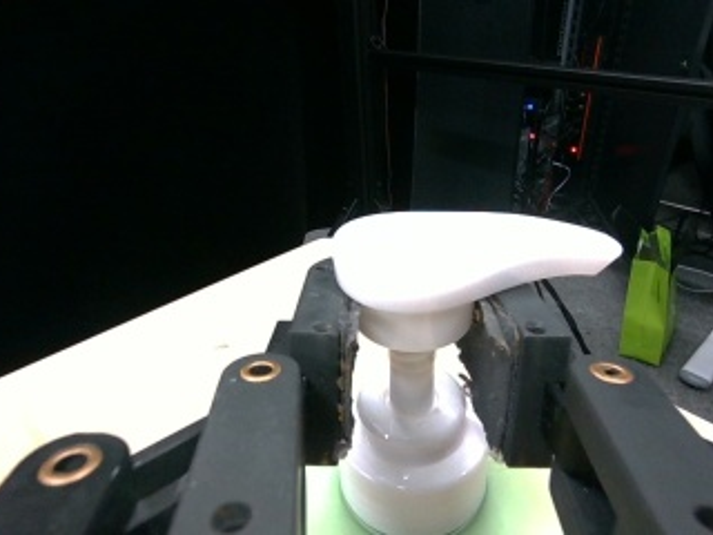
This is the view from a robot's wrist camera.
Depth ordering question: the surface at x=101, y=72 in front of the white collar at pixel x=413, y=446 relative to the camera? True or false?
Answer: False
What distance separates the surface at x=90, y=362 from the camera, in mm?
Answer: 470 mm
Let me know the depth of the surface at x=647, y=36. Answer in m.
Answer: 1.389 m
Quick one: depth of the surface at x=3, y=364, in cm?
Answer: 108.8 cm
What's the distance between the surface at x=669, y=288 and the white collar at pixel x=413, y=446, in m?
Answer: 1.274 m
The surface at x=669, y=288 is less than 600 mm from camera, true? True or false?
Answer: False
